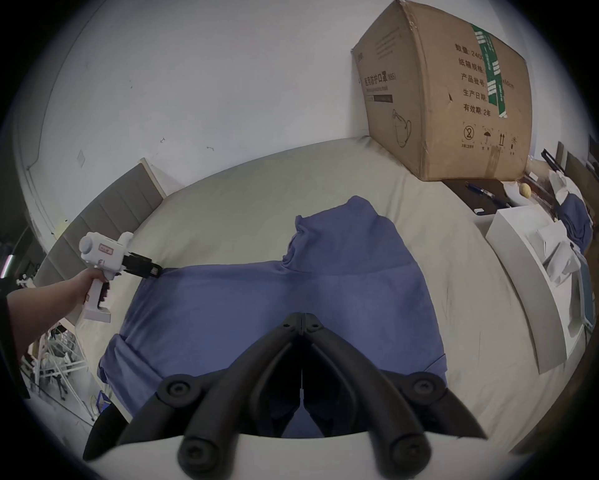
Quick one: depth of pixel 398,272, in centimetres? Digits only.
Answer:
21.5
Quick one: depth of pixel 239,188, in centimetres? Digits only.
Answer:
62.2
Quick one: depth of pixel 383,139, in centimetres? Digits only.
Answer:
60.6
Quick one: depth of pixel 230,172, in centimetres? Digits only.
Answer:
87.6
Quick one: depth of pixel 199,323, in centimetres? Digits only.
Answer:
23.2
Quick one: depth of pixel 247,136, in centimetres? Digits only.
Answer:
87.2
